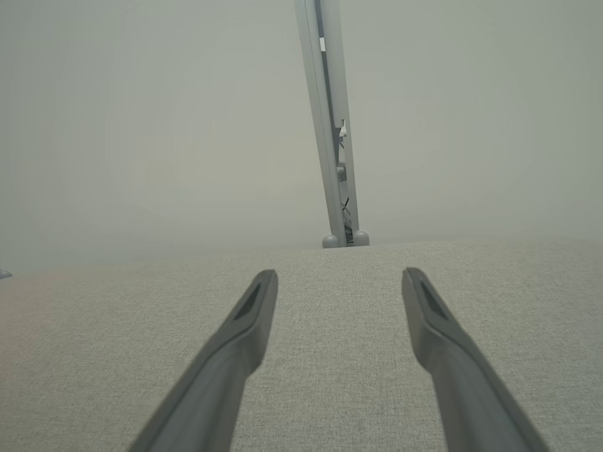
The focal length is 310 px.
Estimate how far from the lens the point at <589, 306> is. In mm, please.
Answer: 269
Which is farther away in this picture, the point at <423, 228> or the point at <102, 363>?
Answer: point at <423, 228>
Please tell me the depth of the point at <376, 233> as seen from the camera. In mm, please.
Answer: 751
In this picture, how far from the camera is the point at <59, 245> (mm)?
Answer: 884
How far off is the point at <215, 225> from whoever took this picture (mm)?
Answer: 794
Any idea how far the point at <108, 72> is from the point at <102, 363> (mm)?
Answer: 605
